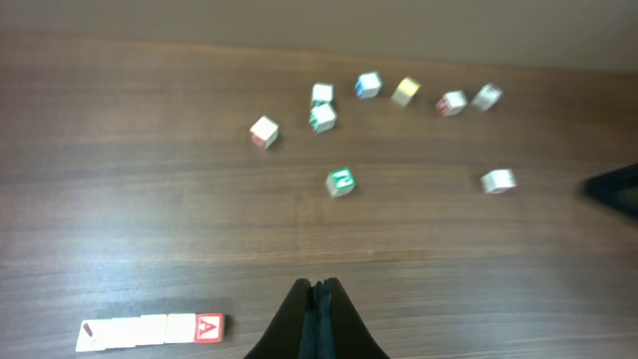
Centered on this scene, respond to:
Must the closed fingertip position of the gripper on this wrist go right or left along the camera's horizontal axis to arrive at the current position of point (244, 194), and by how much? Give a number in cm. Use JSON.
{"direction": "left", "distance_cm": 10.7}

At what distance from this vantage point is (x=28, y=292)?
38.0cm

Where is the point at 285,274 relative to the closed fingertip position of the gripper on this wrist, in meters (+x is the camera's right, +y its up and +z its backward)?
(-0.045, -0.092, -0.337)

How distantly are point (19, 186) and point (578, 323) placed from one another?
80.3 cm

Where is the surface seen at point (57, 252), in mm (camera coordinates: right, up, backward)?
(-329, -91, -401)

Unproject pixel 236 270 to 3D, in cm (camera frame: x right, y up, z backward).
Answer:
(-10.9, -11.9, -42.5)

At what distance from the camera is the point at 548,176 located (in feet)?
1.854

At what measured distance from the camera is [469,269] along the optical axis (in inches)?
18.67

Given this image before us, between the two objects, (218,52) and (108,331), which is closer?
(108,331)

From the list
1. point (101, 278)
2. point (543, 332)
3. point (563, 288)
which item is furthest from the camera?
point (563, 288)

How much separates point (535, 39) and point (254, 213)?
611 millimetres

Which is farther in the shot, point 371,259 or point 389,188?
point 389,188

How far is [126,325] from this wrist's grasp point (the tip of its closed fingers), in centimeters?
36.1

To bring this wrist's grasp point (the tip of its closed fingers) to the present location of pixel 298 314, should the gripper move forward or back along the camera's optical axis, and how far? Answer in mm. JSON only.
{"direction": "back", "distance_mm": 25}

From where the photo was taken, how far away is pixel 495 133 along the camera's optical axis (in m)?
0.586

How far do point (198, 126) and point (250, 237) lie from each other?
0.196 metres

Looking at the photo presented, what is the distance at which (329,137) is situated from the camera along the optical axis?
52.8 cm

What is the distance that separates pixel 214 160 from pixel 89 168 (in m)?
0.171

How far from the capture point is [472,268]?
47.6 cm

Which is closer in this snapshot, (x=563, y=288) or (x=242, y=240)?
(x=242, y=240)

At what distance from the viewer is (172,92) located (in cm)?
51.8

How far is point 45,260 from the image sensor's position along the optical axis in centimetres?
39.6

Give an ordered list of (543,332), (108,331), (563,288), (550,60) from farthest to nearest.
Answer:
(550,60) → (563,288) → (543,332) → (108,331)

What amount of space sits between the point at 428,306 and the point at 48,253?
497 mm

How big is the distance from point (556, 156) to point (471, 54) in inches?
9.80

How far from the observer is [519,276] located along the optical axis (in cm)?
48.2

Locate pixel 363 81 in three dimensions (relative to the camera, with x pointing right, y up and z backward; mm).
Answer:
(73, 168, -546)
